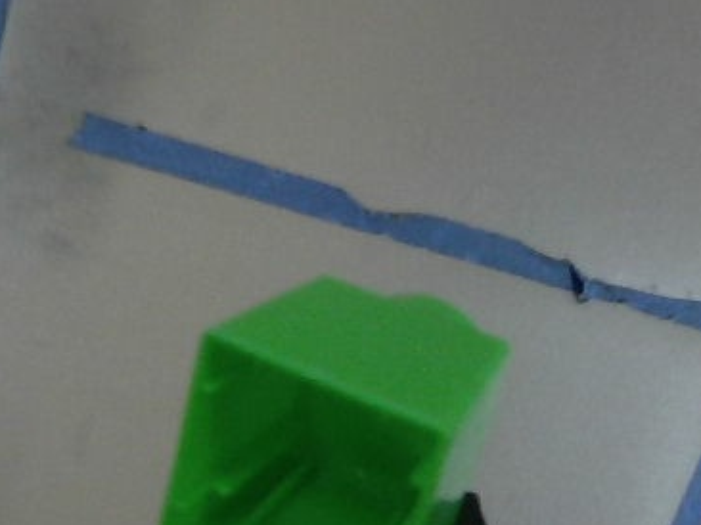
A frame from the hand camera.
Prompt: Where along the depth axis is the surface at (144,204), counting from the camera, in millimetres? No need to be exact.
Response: about 240 mm

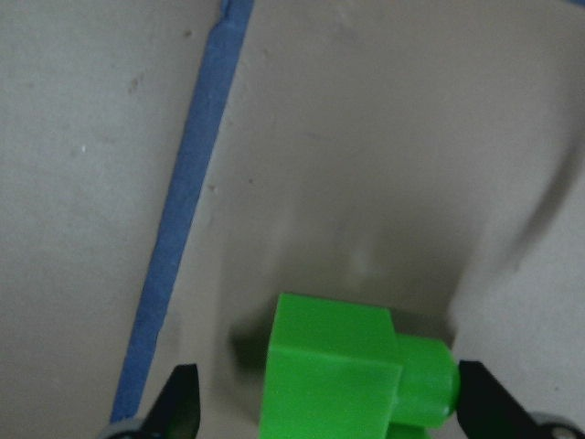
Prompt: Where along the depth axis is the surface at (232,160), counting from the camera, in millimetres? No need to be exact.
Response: about 132 mm

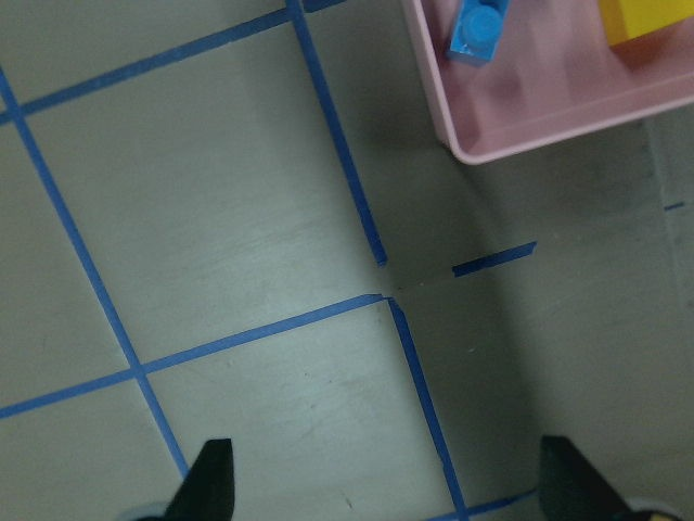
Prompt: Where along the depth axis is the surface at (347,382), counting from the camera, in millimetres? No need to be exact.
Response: about 461 mm

